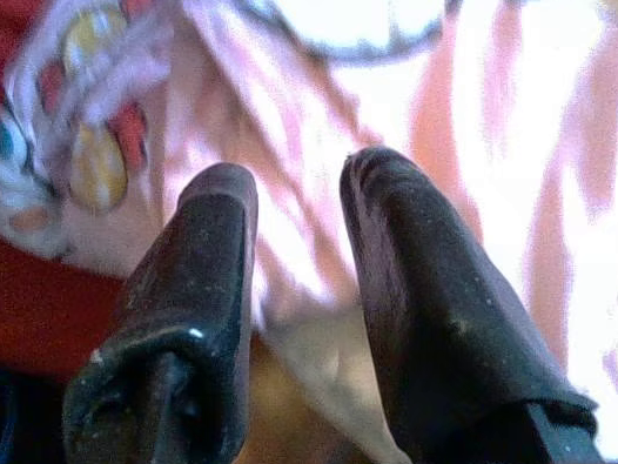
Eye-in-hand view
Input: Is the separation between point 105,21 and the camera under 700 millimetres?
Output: Yes.
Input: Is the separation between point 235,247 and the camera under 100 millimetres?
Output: Yes.
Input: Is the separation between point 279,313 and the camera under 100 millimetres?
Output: No.
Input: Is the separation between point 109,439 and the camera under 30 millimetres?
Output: No.
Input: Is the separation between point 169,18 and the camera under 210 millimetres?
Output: No.
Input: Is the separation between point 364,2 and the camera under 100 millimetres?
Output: No.
